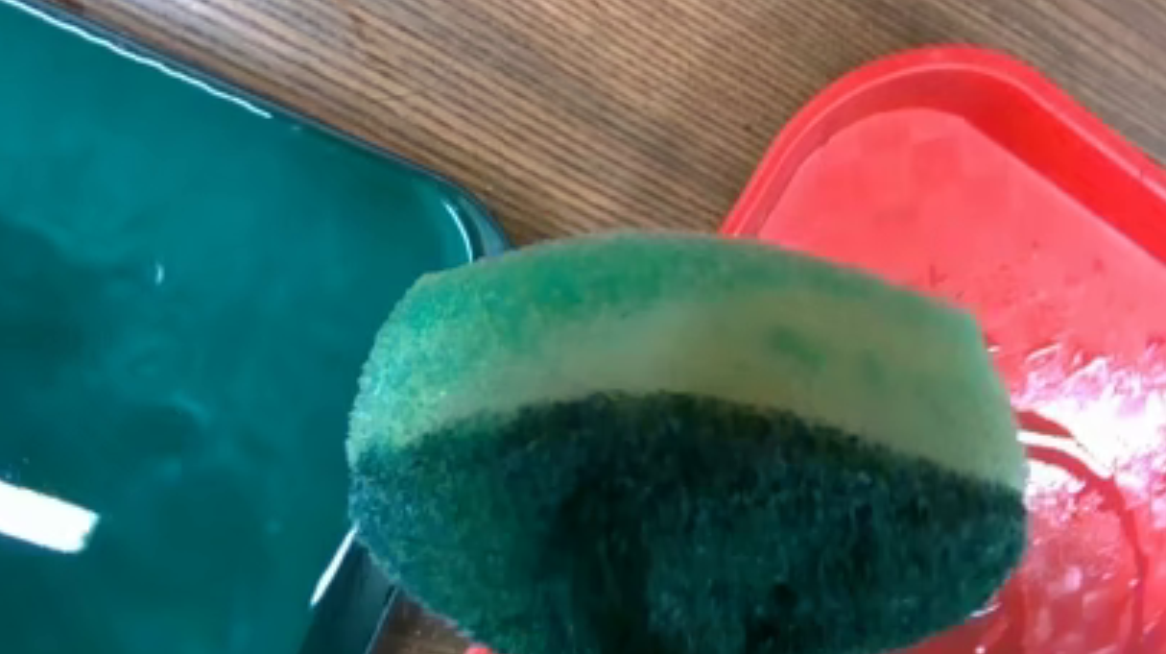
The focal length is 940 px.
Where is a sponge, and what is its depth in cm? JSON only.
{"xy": [683, 448], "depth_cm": 7.2}
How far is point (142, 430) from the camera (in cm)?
20.4
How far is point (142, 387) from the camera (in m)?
0.201
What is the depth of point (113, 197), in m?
0.187
